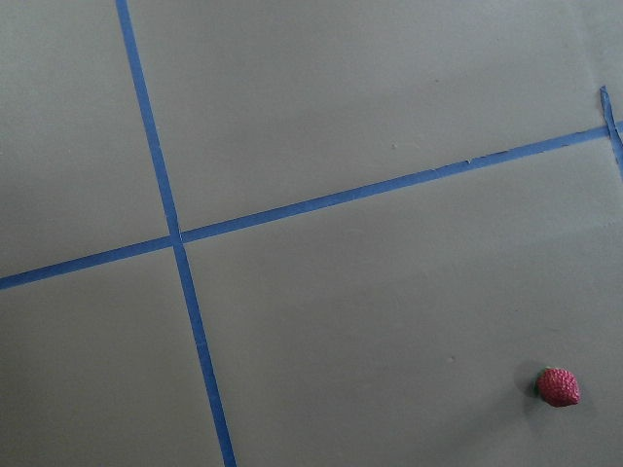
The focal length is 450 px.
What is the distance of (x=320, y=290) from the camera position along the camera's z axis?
0.393m

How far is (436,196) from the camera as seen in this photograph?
399 millimetres

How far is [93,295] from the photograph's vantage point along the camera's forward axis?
39.2 cm

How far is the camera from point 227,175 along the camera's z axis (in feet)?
1.311

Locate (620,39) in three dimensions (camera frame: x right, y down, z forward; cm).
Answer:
(28.1, -17.9, 40.9)

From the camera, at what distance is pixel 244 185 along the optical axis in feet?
1.309

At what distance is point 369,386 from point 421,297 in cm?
8.9

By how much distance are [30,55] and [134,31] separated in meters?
0.096

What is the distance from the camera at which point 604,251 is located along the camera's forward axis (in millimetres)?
395

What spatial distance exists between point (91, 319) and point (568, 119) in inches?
17.95

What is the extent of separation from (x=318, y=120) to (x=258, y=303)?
0.170m

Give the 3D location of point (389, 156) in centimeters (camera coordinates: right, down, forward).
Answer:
(6.9, -7.1, 40.1)

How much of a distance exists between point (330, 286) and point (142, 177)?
0.191m

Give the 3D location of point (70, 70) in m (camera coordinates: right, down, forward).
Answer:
(-0.217, -0.149, 0.405)

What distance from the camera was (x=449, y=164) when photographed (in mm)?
400

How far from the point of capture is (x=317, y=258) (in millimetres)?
395

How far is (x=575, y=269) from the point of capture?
0.394 m

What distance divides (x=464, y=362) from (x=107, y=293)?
0.314 m
